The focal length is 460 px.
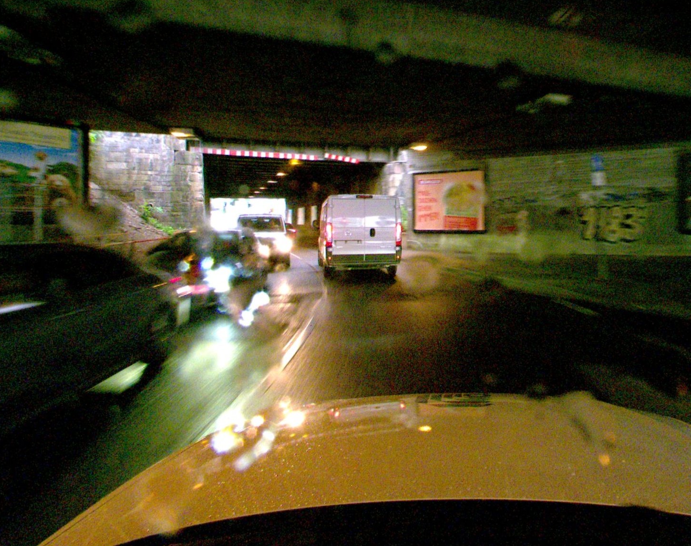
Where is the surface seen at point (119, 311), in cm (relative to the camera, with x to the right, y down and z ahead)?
(-197, 31, 487)

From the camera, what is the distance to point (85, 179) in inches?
600

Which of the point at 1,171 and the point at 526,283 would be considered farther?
the point at 1,171

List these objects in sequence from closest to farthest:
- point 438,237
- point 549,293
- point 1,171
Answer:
point 549,293 < point 1,171 < point 438,237

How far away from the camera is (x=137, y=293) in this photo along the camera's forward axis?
17.1ft

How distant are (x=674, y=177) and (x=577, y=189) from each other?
11.2ft

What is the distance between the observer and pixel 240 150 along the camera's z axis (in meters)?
23.1

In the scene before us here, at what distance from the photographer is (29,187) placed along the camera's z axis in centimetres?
1447

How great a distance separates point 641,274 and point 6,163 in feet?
54.5

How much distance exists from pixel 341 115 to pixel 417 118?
2.14 metres

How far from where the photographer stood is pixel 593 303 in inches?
305

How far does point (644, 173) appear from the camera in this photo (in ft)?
47.4

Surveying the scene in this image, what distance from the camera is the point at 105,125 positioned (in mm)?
15201

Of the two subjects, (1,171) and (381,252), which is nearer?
(381,252)

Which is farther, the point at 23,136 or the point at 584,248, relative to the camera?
the point at 584,248

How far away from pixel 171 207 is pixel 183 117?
8737 mm

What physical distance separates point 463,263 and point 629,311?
7806 mm

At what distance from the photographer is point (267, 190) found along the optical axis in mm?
47192

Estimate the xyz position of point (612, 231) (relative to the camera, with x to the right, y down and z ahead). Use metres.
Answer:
(9.84, -1.40, 15.41)

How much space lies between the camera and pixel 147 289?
5459 mm

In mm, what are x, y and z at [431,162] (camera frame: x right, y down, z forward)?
(4002, -4957, 20447)

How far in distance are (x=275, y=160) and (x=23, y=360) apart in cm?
2219

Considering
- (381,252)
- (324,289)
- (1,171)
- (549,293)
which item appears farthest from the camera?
(1,171)
